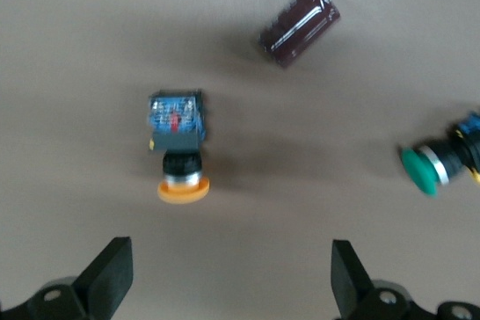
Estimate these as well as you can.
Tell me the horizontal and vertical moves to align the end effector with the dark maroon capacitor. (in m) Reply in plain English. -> Jog 0.046 m to the right and 0.123 m up.
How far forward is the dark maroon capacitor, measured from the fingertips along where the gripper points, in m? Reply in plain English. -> About 0.064 m along the axis.
